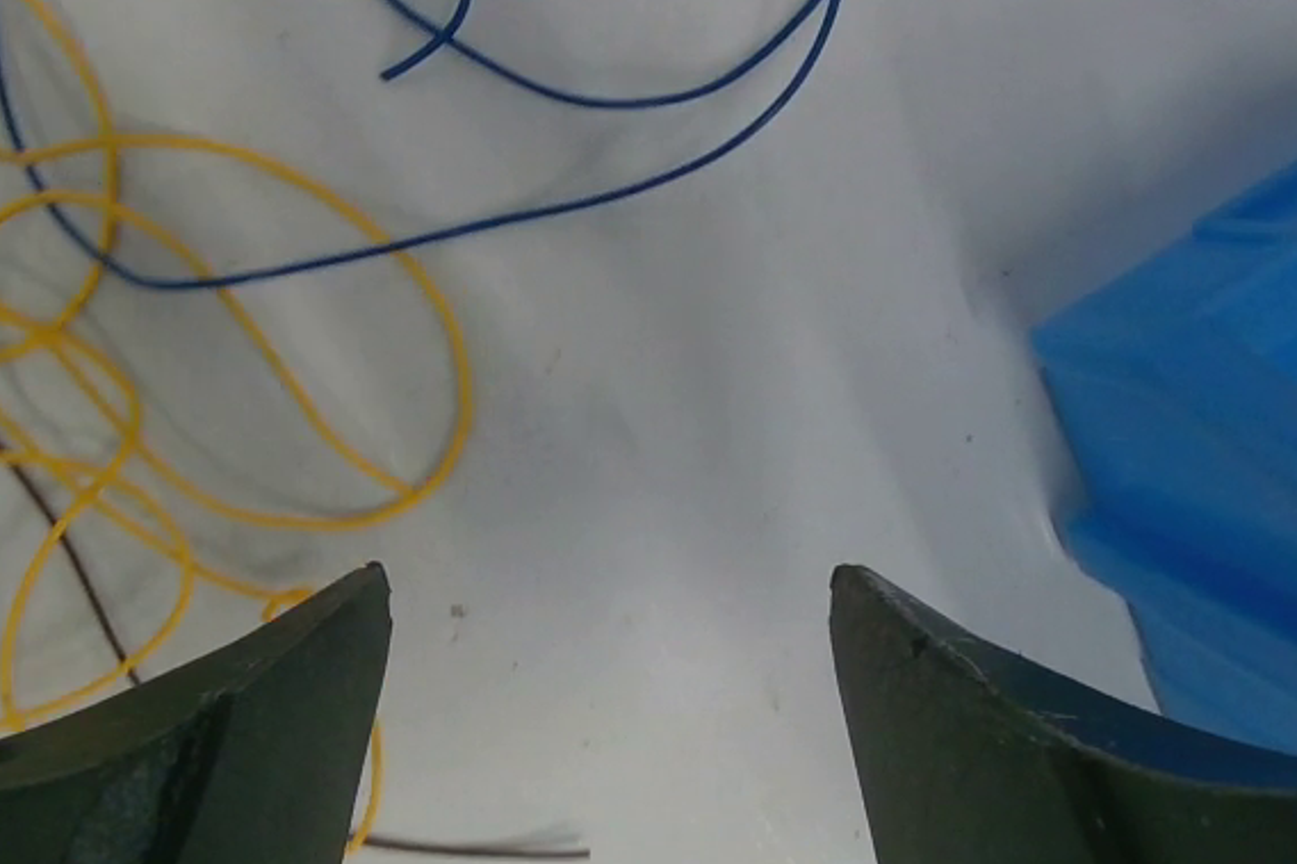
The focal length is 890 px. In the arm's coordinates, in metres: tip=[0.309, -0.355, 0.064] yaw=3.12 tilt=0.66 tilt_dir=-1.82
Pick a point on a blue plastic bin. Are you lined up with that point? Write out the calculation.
Blue plastic bin: pixel (1184, 368)
Spot straight below the gripper: (568, 508)
Offset right in the image ≈ 0.096 m
Offset up in the image ≈ 0.035 m
Image right, in the arm's axes = (cos(yaw), sin(yaw)) = (cos(3.12), sin(3.12)) = (-1.000, 0.022)
Image up, in the arm's axes = (-sin(yaw), cos(yaw)) = (-0.022, -1.000)
Move = offset right × image right + offset up × image up = 0.096 × (-1.000, 0.022) + 0.035 × (-0.022, -1.000) = (-0.097, -0.033) m
Goal = tip + move = (0.309, -0.355) + (-0.097, -0.033) = (0.212, -0.388) m
Distance to move = √((-0.097)² + (-0.033)²) = 0.102 m
Lined up (within 0.02 m)? 0.102 ≥ 0.02, so no
